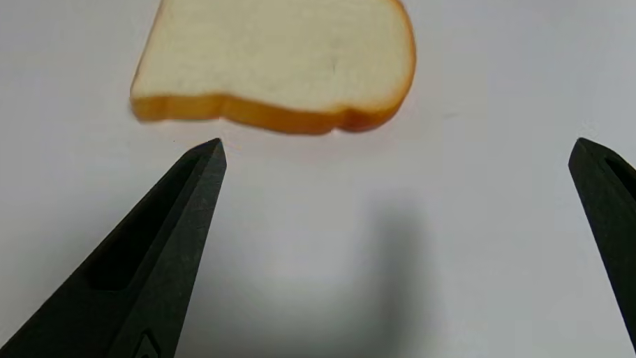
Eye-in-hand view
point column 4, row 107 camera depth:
221 mm.
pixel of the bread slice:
column 276, row 40
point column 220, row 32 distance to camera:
234 mm.
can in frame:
0.
